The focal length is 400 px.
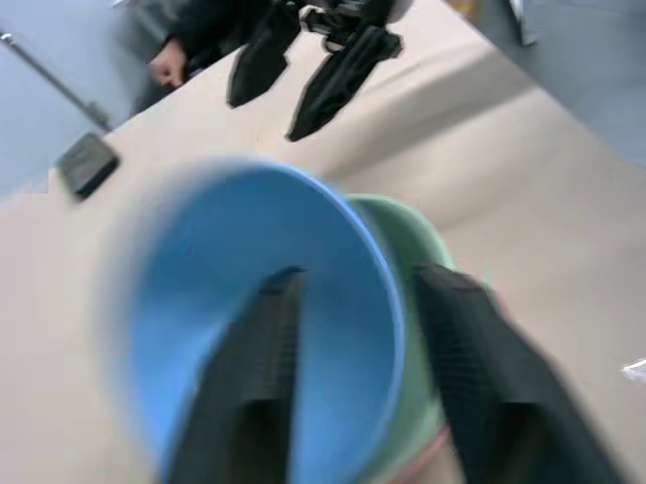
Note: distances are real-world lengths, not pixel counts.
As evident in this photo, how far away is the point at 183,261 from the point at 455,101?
271 millimetres

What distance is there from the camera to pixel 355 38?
0.219 metres

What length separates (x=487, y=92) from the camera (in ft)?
1.059

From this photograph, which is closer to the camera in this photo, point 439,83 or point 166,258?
point 166,258

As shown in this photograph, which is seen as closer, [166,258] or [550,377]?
[550,377]

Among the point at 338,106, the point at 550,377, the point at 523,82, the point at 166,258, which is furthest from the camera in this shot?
the point at 523,82

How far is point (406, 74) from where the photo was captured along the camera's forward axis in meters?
0.378

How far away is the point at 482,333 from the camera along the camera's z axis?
6.7 centimetres

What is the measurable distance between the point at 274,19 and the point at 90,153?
0.496 m

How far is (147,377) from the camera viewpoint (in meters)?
0.153

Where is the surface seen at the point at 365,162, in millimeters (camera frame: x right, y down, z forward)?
(36, -67, 341)

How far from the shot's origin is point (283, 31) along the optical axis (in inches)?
9.71

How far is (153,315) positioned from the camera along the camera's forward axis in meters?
0.160

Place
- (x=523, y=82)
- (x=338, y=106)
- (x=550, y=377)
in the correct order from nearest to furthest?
(x=550, y=377) < (x=338, y=106) < (x=523, y=82)

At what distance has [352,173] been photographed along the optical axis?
0.340 metres

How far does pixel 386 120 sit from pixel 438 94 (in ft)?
0.163

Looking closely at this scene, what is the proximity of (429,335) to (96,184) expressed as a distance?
604 millimetres

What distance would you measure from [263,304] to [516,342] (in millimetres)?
44

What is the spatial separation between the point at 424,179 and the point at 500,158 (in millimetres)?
55

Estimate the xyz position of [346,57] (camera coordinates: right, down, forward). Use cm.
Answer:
(1.3, -10.2, 21.9)

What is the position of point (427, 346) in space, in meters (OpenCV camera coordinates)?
(0.022, 0.023, 0.086)

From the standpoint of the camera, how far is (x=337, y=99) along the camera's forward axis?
223 mm
